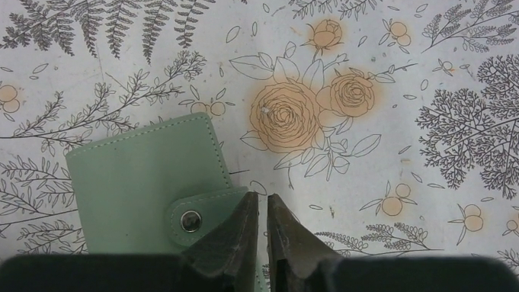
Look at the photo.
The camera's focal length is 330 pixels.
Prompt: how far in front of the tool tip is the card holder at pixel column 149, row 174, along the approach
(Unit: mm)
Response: 15 mm.

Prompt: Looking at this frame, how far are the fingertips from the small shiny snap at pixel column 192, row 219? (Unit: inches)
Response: 1.3 in.

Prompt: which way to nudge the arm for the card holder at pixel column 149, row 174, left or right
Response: Left.

